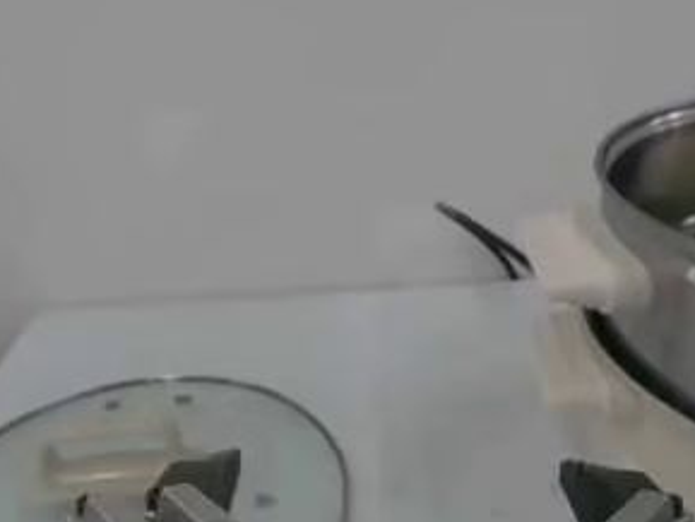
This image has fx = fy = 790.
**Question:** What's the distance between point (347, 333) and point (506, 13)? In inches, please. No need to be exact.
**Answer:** 12 in

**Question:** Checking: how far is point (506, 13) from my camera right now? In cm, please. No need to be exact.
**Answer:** 64 cm

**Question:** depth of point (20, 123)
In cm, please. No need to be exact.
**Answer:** 68 cm

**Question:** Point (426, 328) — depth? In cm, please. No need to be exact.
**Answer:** 68 cm

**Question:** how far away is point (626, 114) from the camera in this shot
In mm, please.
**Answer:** 676 mm

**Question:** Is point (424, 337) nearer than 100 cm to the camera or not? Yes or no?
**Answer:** yes

